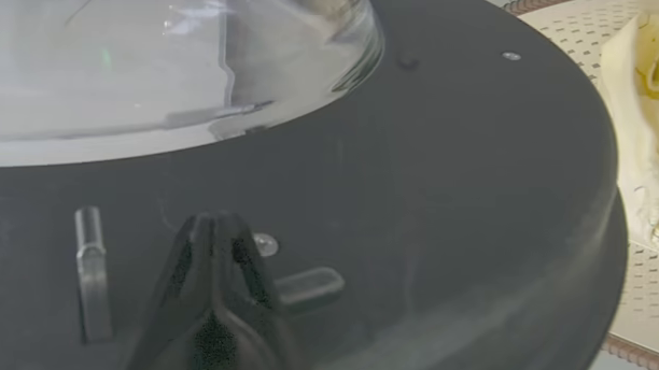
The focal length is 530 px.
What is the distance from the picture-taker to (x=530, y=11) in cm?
42.4

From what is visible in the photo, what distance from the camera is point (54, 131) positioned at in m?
0.123

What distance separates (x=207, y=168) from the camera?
5.07 inches

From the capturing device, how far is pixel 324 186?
130 mm
